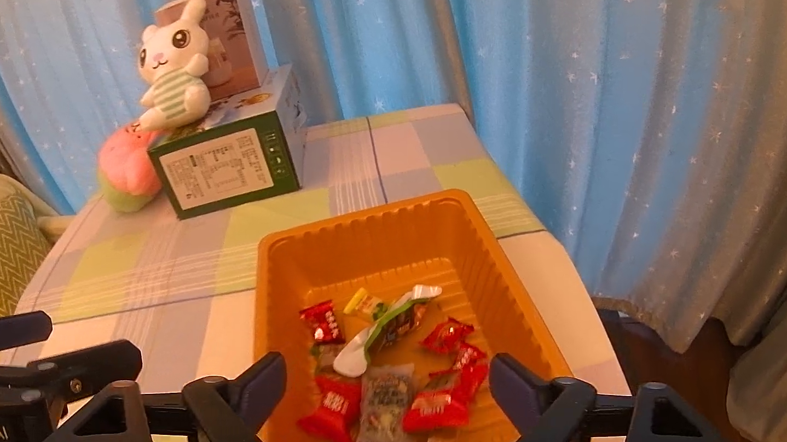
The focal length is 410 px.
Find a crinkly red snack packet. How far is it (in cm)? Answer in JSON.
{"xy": [448, 333], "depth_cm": 33.7}
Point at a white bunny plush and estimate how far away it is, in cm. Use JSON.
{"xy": [174, 64], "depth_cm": 46.6}
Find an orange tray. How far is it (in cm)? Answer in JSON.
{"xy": [436, 239], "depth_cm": 42.4}
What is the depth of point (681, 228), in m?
0.862
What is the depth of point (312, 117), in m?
0.758
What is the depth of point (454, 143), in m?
0.613
